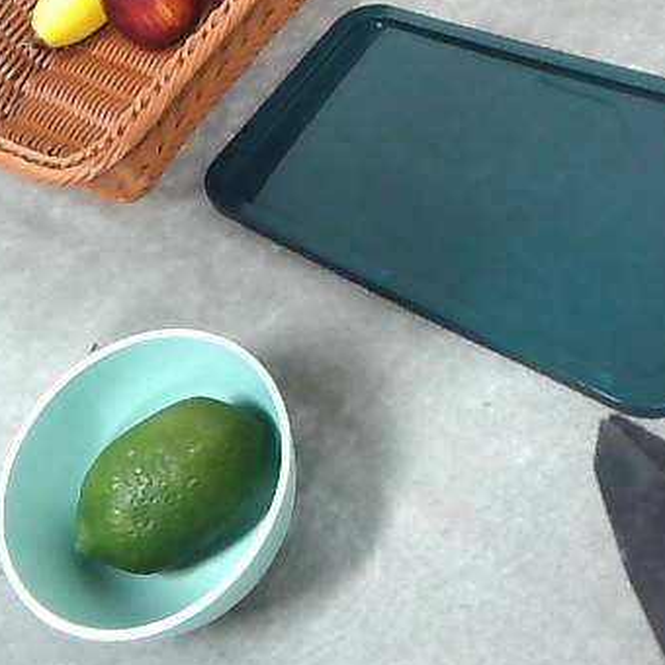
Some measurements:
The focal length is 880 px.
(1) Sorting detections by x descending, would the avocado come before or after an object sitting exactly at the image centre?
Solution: after
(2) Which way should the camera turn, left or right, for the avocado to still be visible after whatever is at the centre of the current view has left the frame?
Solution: left
